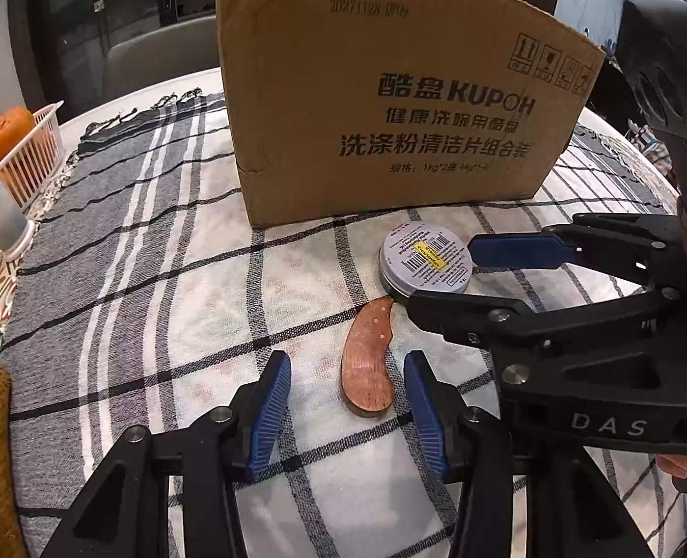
Pixel (407, 465) appears at a camera distance of 10.7 cm.
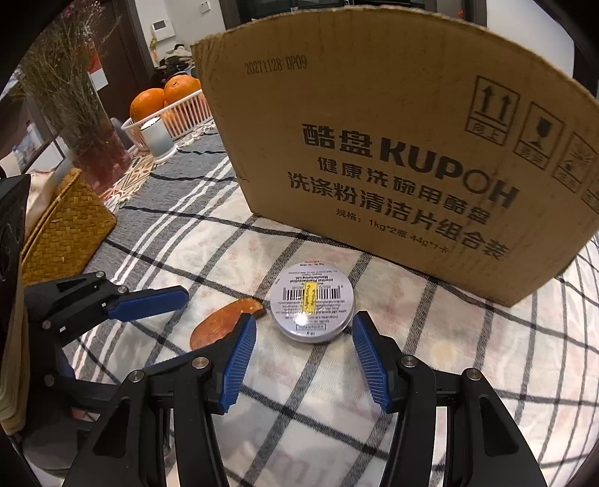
Pixel (457, 281) appears at a camera distance of 13.1 cm.
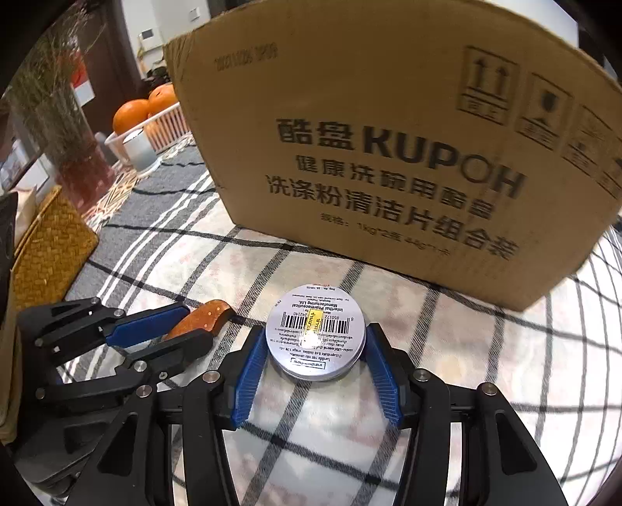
Pixel (304, 353) appears at a camera distance of 10.4 cm.
